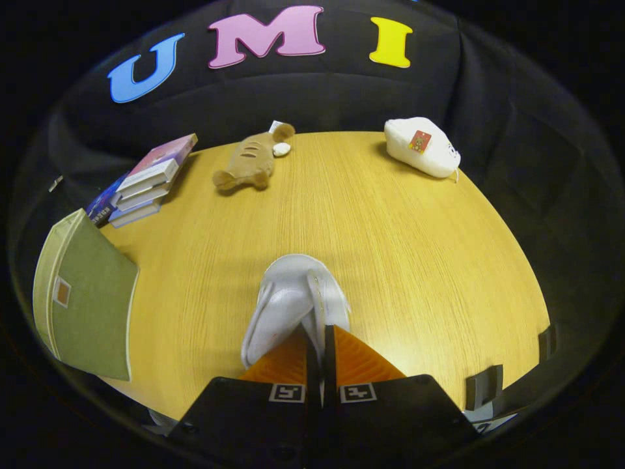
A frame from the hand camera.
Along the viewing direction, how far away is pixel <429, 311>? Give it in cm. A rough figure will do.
22cm.
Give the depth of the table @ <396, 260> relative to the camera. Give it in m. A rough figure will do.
0.28m.
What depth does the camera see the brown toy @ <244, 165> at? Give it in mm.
386mm.
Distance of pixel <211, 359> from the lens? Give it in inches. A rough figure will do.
8in.
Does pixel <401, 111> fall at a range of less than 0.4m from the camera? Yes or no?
No.
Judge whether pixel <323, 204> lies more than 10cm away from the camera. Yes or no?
Yes.
